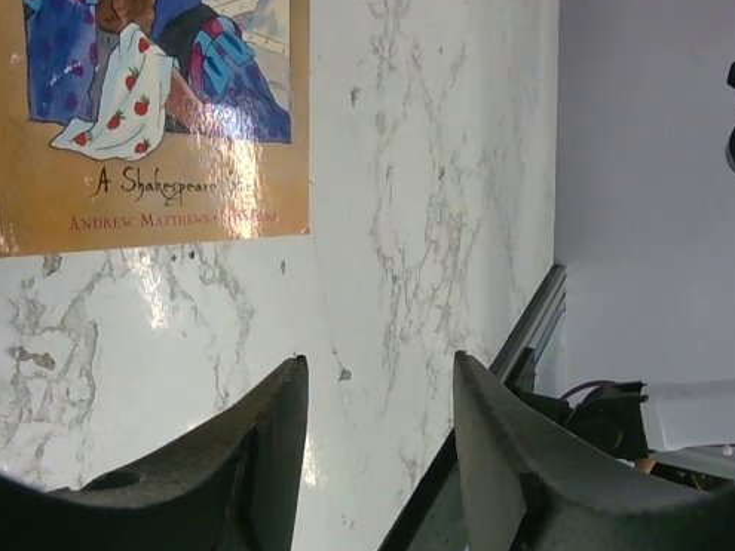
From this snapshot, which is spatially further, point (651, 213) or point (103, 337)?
point (651, 213)

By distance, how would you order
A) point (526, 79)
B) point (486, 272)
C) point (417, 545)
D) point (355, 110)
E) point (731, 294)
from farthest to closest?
point (731, 294)
point (526, 79)
point (486, 272)
point (417, 545)
point (355, 110)

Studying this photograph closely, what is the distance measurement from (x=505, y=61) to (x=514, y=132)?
7.3 cm

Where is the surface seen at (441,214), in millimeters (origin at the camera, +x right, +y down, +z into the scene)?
(55, -45, 431)

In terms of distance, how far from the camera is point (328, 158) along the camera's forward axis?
11.74 inches

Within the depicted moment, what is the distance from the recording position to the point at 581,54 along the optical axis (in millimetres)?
716

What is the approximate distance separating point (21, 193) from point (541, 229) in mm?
628

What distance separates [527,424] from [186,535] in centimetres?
5.8

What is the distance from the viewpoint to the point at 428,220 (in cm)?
41.3

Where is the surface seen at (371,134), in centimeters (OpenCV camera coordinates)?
(0.3, -8.0, 33.3)

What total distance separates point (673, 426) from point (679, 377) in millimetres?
349

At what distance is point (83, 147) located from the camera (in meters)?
0.18

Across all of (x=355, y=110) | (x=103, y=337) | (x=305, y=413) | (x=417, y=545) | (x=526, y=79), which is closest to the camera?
(x=305, y=413)

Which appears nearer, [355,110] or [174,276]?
[174,276]

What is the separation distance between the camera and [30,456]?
7.01 inches

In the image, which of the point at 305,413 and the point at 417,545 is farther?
the point at 417,545

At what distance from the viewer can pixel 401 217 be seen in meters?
0.38

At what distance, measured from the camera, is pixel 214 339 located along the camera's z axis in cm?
24.1

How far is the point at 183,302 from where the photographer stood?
225 millimetres

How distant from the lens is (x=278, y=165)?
242 millimetres

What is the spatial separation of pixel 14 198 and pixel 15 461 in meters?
0.08

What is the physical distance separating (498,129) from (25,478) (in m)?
0.45

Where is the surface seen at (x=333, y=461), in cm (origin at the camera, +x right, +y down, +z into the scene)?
(-2.0, 10.8, 33.6)
